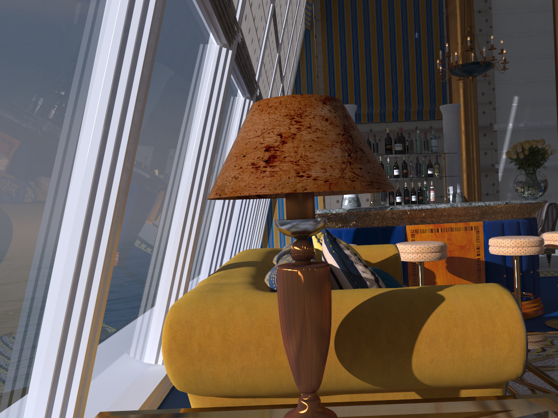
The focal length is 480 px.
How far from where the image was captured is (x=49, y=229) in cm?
1831

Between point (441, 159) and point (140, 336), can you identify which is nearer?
point (140, 336)

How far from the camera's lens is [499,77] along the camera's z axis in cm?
1048

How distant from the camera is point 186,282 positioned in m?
3.23

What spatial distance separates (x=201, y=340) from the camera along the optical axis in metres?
1.29

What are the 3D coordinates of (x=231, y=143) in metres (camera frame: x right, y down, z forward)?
(-0.63, -0.77, 5.27)

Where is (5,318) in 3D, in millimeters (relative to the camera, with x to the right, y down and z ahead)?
(-10432, 3842, 17743)

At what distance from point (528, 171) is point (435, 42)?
6987mm

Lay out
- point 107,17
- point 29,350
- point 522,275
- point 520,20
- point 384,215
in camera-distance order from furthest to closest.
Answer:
point 29,350 > point 520,20 > point 522,275 > point 384,215 > point 107,17

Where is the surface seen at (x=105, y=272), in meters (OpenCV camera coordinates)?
(-0.65, 0.21, 1.72)

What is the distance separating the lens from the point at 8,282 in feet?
58.1

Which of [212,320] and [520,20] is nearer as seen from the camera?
[212,320]

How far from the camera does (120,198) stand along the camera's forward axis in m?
1.72

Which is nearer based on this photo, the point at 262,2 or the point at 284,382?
the point at 284,382

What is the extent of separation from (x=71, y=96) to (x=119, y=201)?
20.0 m

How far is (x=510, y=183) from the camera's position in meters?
10.5

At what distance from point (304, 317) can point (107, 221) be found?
3.01 feet

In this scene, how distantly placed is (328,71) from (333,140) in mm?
10015

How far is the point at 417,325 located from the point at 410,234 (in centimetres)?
287

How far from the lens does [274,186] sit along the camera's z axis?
3.13 feet

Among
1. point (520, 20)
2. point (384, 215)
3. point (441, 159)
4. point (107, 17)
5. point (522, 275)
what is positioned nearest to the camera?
point (107, 17)

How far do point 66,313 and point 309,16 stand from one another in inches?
367

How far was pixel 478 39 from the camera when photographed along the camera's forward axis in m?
10.6
